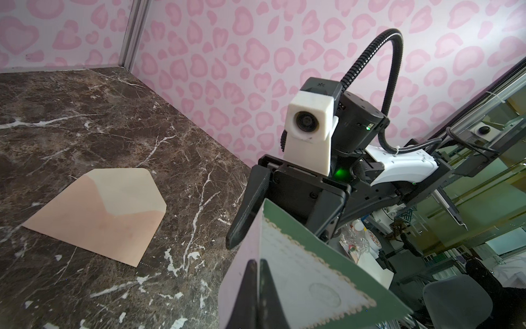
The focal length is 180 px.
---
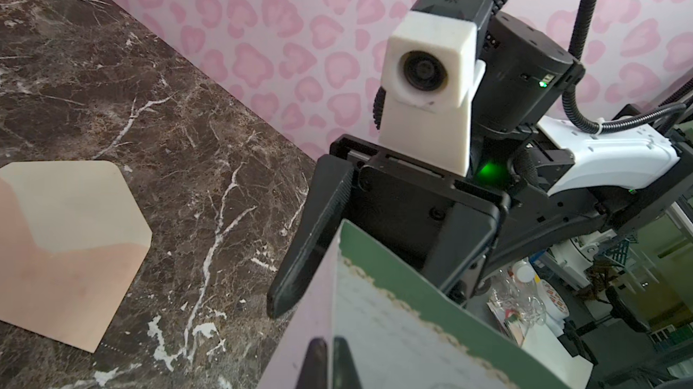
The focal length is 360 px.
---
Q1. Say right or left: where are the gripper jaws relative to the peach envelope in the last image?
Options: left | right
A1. right

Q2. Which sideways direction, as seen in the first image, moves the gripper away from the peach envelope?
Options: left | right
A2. right

